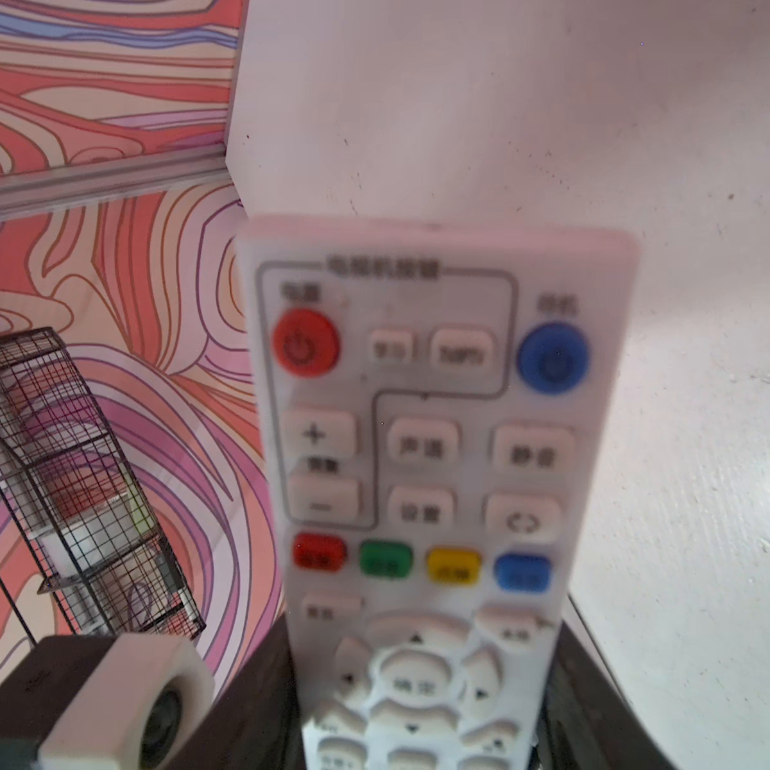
| the white remote control in-plane fingertip correction | Right by 0 inches and up by 3 inches. |
| camera depth of the white remote control | 2 inches. |
